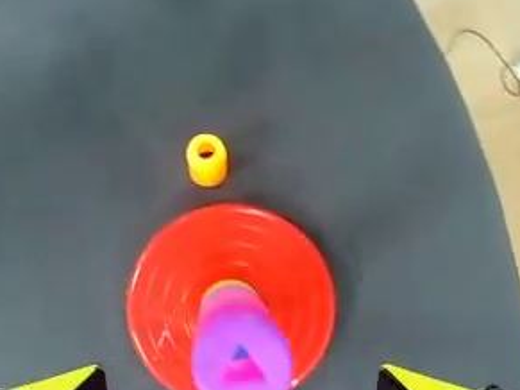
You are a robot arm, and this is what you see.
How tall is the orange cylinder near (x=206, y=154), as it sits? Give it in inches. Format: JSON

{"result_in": 2.0}

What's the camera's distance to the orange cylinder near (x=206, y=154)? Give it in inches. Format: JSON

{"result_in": 11.1}

